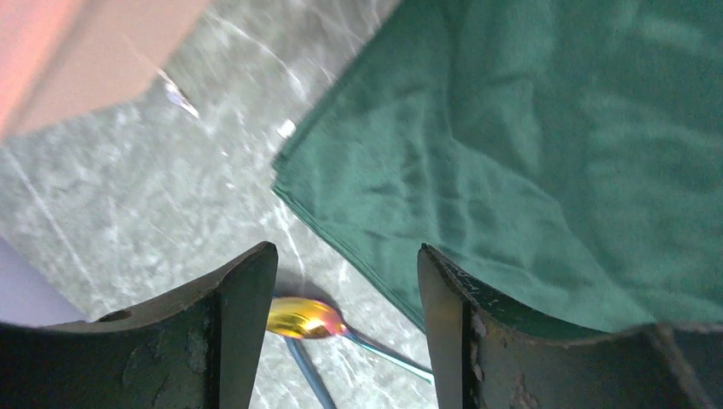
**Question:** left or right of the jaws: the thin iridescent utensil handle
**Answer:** right

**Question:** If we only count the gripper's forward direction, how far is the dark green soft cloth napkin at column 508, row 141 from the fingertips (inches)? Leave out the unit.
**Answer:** 2.7

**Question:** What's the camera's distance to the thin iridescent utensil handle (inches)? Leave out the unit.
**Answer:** 10.8

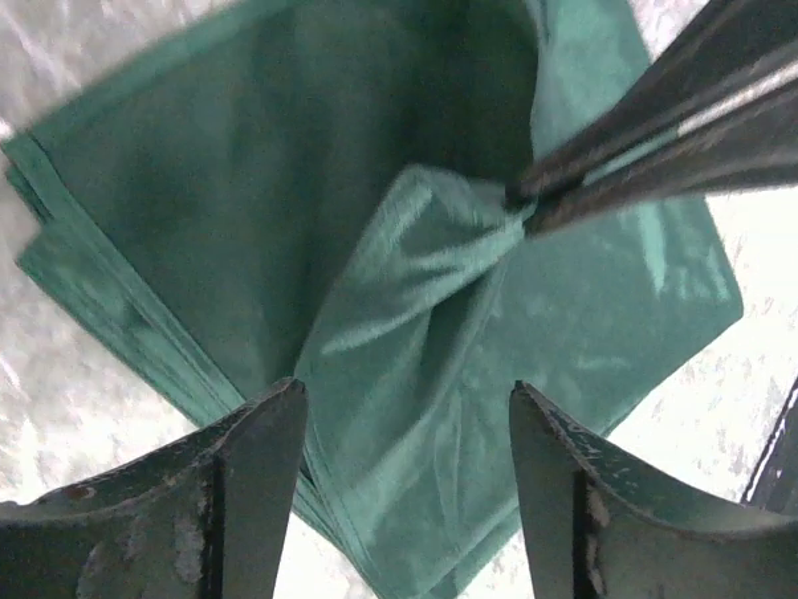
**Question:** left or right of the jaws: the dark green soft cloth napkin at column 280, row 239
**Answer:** left

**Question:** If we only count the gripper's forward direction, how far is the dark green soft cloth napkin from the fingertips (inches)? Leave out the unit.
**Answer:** 3.0

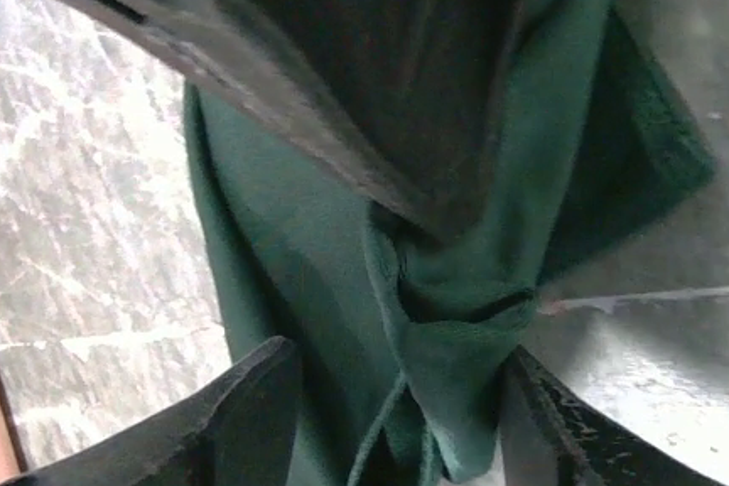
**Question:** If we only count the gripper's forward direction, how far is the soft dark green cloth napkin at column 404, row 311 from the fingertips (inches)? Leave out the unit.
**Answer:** 0.2

